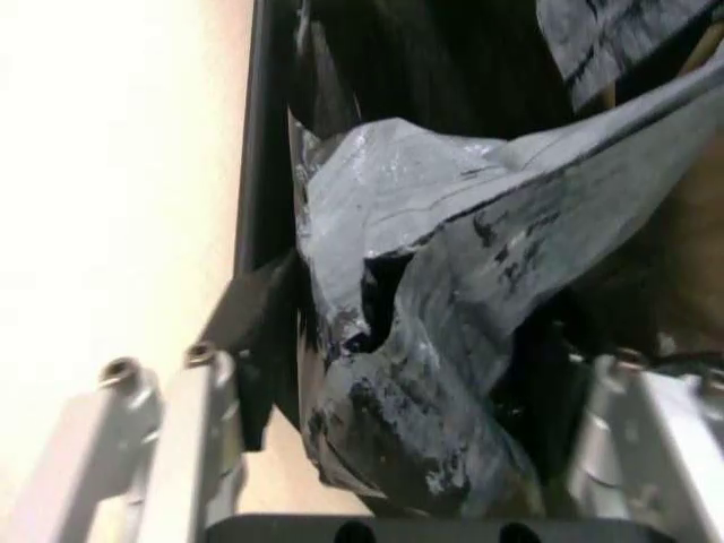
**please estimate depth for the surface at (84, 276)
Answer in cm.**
~17.9 centimetres

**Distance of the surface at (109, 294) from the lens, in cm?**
~18.4 centimetres

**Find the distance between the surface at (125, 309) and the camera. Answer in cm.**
~18.7 centimetres

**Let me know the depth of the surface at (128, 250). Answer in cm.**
~18.6 centimetres

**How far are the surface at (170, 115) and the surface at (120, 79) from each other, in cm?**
~2.4 centimetres

